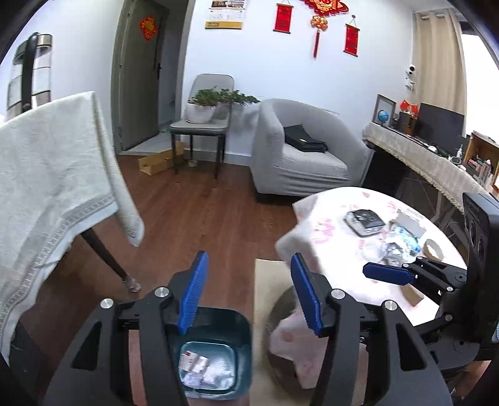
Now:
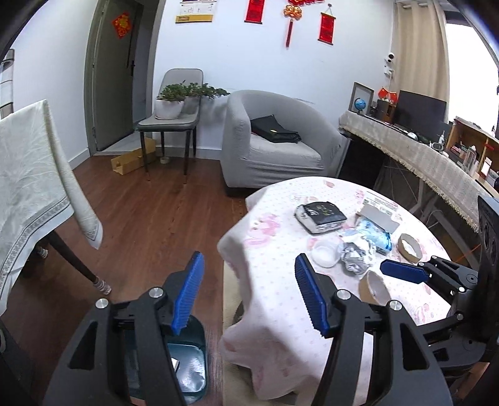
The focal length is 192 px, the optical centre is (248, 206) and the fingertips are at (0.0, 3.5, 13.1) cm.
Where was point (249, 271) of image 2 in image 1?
[319, 265]
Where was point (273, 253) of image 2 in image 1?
[333, 251]
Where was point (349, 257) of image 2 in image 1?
[391, 254]
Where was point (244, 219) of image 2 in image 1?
[305, 222]
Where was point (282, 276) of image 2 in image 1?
[341, 271]
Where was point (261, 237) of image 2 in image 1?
[323, 237]
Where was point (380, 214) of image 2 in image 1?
[411, 221]
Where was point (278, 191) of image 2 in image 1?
[327, 199]
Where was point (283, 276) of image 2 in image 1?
[342, 271]
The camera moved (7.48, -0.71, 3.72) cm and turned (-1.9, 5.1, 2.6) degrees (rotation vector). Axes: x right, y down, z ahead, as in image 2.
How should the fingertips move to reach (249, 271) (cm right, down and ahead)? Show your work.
In image 1: (319, 265)
Lens distortion: too large to triangulate
Depth ≈ 20.7 cm
Right of the camera ≈ 0.2 cm
Down from the camera ≈ 7.2 cm
Offset = (right, down, depth) − fingertips = (0.2, 7.2, 20.7) − (0.0, 3.5, 13.1) = (0.2, 3.7, 7.6) cm
Between the fingers? no
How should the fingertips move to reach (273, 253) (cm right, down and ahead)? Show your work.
In image 1: (333, 251)
Lens distortion: too large to triangulate
Depth ≈ 23.2 cm
Right of the camera ≈ 3.2 cm
Down from the camera ≈ 5.8 cm
Offset = (right, down, depth) − fingertips = (3.2, 5.8, 23.2) − (0.0, 3.5, 13.1) = (3.2, 2.3, 10.1) cm
Between the fingers? no
